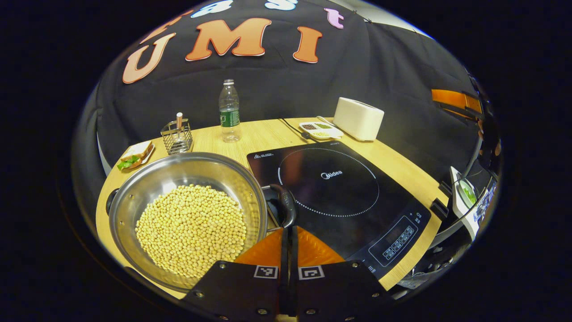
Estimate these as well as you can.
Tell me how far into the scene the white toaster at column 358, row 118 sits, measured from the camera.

Looks like 0.458 meters.

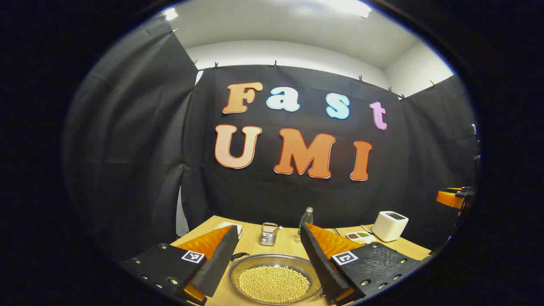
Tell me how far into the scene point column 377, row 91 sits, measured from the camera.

Looks like 0.775 meters.

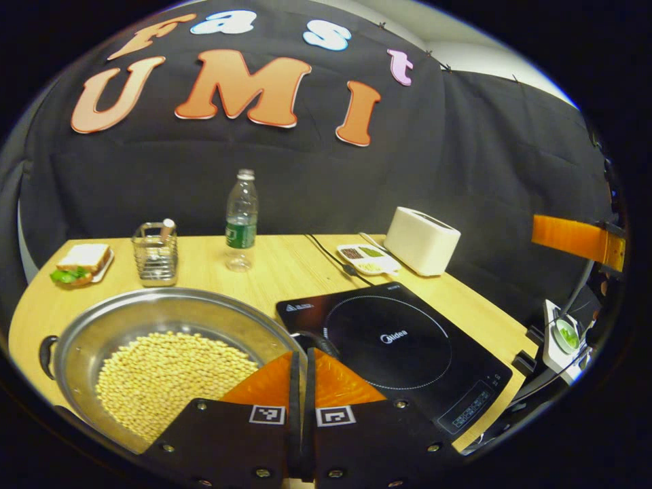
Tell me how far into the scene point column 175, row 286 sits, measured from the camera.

Looks like 0.327 meters.

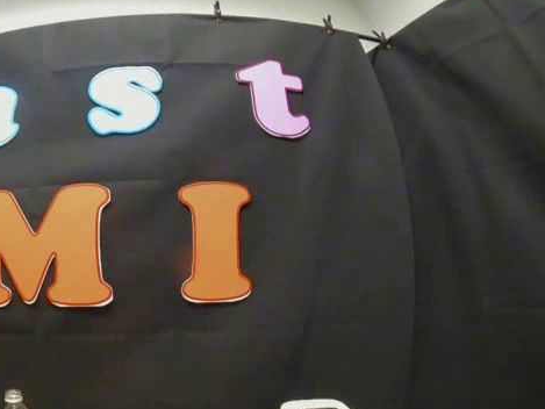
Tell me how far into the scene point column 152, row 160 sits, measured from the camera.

Looks like 0.877 meters.

